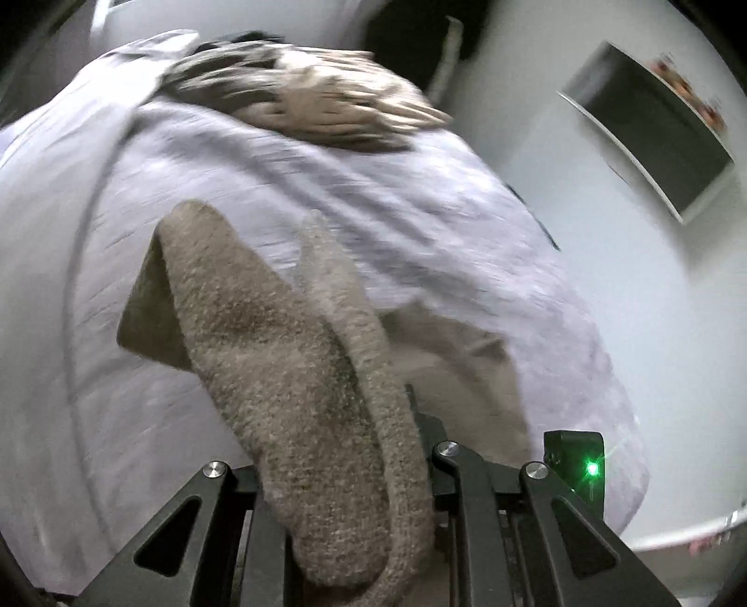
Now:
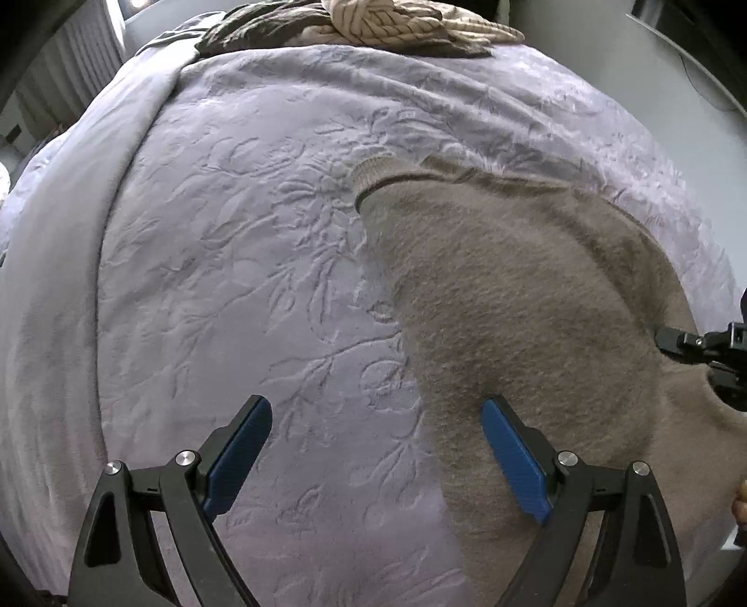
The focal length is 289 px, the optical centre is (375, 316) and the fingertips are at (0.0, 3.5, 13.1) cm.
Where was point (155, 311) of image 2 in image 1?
[130, 385]
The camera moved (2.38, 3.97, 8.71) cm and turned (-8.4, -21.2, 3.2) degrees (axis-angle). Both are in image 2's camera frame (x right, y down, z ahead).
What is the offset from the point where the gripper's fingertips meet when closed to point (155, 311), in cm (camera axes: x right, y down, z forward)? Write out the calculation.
In image 1: (130, 385)
Lens distortion: too large to triangulate
Depth ≈ 15.3 cm
Right of the camera ≈ -14.8 cm
Down from the camera ≈ -0.3 cm
Offset = (right, down, depth) - fingertips = (-14.8, -0.3, 15.3) - (0.0, 3.5, 13.1) = (-14.8, -3.8, 2.2) cm
Between the fingers? no
